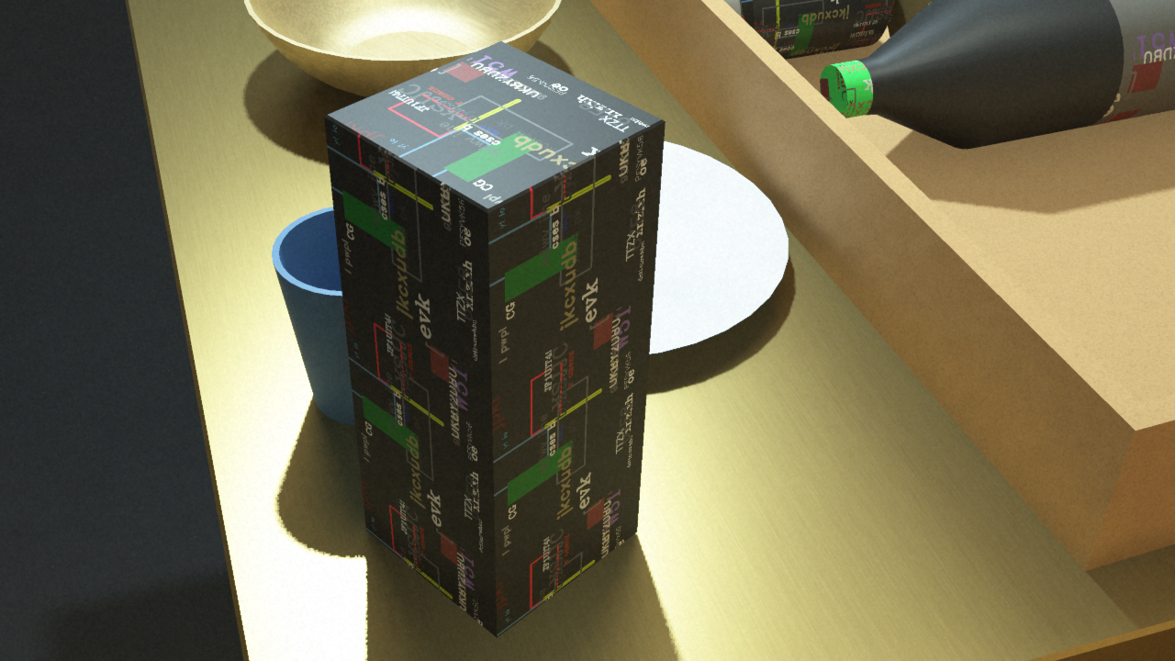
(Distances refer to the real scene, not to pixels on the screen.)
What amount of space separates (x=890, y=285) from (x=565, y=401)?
232 millimetres

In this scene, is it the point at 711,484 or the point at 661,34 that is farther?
the point at 661,34

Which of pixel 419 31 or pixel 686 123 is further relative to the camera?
pixel 419 31

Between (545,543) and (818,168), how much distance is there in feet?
0.90

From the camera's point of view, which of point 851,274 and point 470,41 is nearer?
point 851,274

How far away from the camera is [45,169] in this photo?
2.39 meters

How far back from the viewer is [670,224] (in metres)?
0.74

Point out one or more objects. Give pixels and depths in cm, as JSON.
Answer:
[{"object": "bowl", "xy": [393, 35], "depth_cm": 90.1}]

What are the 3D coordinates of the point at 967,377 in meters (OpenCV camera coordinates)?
(0.165, 0.020, 0.610)

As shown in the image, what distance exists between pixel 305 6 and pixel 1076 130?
1.562ft

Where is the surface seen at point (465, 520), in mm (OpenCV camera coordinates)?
(-43, 67, 500)

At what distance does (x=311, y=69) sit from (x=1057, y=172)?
0.42m

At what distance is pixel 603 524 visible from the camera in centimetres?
54.5

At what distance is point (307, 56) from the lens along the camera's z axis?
0.79 metres

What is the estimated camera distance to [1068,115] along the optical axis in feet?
2.57

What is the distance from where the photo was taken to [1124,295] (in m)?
0.70

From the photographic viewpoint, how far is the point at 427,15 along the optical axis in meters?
0.92

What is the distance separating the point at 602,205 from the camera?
1.469 feet
